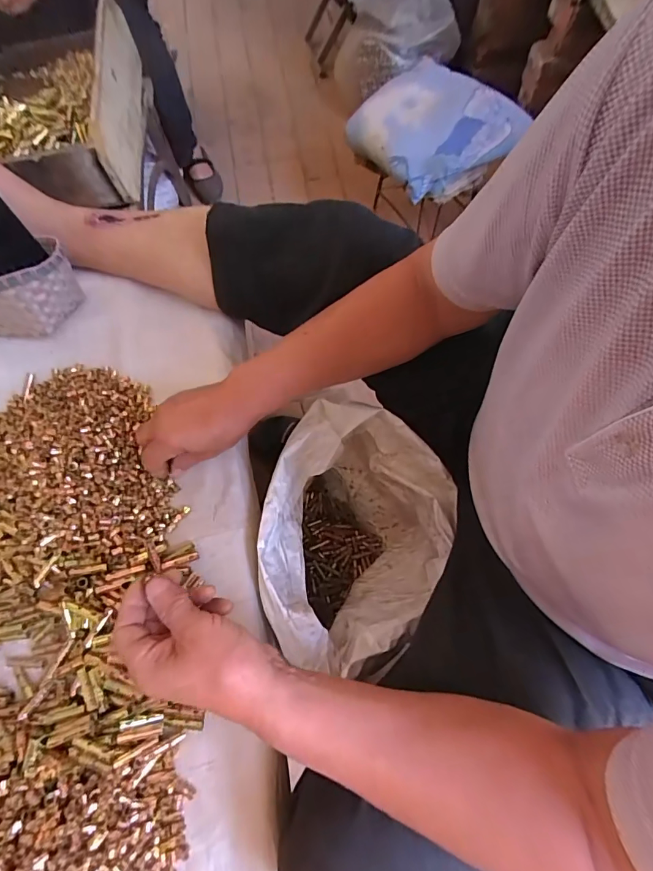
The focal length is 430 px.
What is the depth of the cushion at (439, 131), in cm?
116.0
